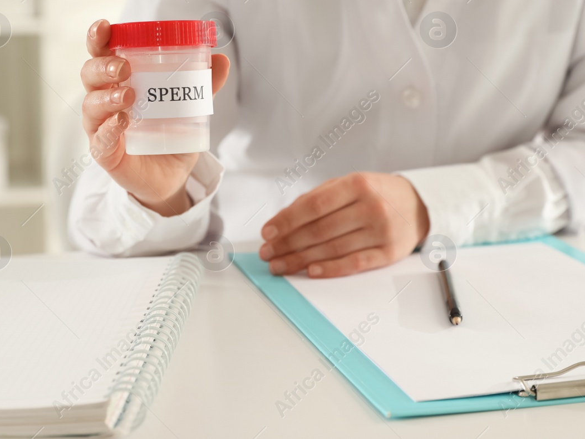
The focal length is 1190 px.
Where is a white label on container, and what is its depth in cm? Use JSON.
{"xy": [173, 93], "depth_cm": 77.3}
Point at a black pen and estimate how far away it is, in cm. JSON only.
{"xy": [450, 294], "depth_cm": 83.7}
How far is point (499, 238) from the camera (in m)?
1.029
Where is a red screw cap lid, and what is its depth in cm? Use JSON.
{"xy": [163, 33], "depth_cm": 77.0}
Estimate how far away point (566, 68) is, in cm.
119.1
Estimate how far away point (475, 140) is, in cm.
118.9
